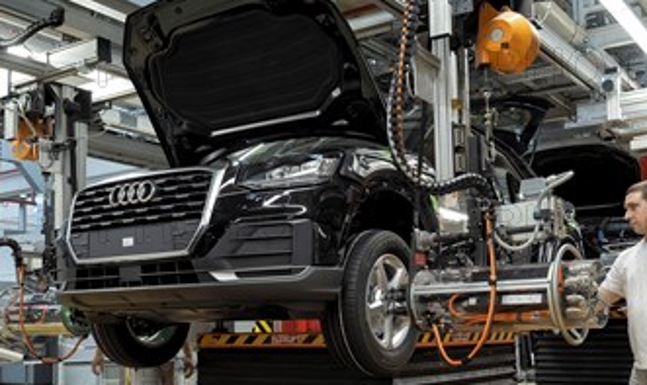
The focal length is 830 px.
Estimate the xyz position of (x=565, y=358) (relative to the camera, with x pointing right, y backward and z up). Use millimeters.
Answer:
(2650, -9137, -1823)

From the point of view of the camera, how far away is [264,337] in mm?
4630

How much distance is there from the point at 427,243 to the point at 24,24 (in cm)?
316

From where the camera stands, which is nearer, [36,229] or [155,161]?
[155,161]

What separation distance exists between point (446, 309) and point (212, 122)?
63.5 inches

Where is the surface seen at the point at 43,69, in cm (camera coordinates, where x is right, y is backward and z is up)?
(-189, -559, 83)

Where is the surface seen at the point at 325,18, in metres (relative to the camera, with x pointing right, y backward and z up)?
(0.01, -3.68, 0.76)

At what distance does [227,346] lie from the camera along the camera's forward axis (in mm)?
4796

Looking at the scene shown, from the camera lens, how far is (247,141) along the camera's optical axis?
13.7ft

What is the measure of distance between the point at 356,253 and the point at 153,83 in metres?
1.66

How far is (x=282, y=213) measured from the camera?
316cm

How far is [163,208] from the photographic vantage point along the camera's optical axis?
11.1 feet

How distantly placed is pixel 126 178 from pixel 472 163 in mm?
1759

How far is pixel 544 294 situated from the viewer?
333cm

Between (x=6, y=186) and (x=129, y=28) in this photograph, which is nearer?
(x=129, y=28)

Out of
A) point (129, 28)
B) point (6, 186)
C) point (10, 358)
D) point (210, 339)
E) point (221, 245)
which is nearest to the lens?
point (221, 245)

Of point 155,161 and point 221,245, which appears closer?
point 221,245

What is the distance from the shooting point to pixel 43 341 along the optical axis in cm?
961

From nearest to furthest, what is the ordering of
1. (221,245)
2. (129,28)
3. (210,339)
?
(221,245) → (129,28) → (210,339)

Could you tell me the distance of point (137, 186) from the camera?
138 inches

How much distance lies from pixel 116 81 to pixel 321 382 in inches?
113

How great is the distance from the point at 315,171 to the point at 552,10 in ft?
10.6

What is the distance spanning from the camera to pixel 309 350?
447 centimetres
